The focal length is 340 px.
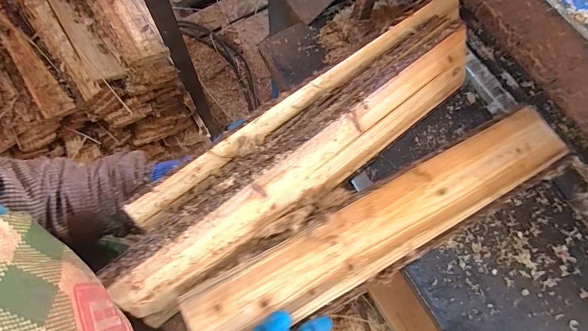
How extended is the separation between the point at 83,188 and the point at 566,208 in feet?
1.927

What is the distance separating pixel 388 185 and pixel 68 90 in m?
0.658

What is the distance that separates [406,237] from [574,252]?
22.3cm

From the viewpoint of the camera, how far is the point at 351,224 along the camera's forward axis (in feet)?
1.304

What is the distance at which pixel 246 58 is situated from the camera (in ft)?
4.723

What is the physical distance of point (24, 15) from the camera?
721 millimetres

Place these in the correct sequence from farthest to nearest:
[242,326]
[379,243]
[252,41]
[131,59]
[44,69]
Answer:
[252,41] → [44,69] → [131,59] → [379,243] → [242,326]

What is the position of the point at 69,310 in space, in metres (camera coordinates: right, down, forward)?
(-0.147, 0.095, 0.220)

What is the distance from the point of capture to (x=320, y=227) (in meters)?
0.393

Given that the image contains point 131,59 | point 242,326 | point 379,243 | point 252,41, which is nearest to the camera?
point 242,326

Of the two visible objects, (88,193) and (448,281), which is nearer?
(88,193)

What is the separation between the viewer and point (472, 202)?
42.2 cm

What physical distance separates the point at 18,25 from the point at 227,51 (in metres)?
0.822

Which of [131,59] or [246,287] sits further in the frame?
[131,59]

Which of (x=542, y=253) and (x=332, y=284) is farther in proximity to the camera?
(x=542, y=253)

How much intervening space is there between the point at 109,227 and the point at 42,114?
1.413 ft

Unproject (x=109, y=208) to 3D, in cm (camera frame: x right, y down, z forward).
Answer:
(-20.4, 4.7, 37.2)

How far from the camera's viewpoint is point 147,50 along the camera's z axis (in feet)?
2.057

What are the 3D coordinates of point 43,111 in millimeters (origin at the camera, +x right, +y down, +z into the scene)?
(-494, -108, 653)

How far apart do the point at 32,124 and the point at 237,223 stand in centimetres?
55.7

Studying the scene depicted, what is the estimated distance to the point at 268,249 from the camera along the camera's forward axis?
1.251ft

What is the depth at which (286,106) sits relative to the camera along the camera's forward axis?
39.4cm

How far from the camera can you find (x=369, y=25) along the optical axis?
50.9cm
